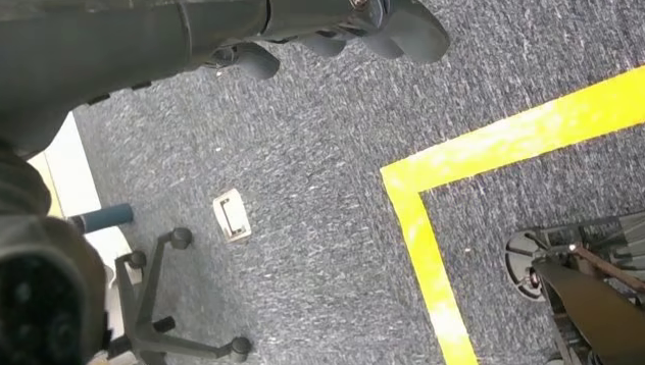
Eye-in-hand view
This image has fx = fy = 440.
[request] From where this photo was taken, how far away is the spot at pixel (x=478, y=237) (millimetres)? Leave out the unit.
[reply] 609
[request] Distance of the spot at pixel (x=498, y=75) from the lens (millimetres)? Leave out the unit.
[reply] 548
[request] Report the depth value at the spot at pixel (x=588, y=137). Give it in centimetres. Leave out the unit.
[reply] 49.4
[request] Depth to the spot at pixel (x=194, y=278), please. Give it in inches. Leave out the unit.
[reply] 45.7
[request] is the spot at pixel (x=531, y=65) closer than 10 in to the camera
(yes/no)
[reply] No
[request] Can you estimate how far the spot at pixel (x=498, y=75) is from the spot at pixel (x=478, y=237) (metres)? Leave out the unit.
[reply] 0.219
